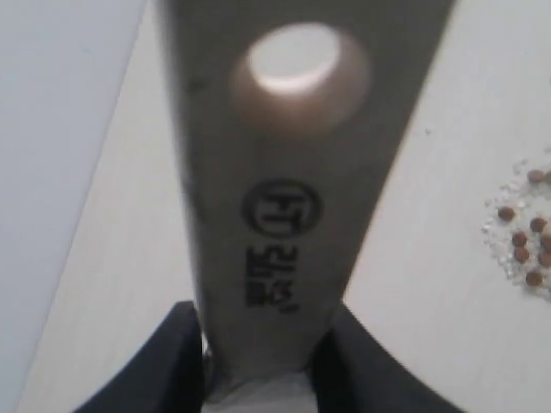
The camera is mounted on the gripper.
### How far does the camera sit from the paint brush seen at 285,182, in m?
Maybe 0.062 meters.

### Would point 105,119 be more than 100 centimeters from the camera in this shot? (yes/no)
No.

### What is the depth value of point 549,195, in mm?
About 284 millimeters.

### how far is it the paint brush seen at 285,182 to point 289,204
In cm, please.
I get 0.4 centimeters.

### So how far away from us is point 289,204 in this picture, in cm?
Depth: 6.5 centimeters.

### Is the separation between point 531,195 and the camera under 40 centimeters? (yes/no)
Yes.

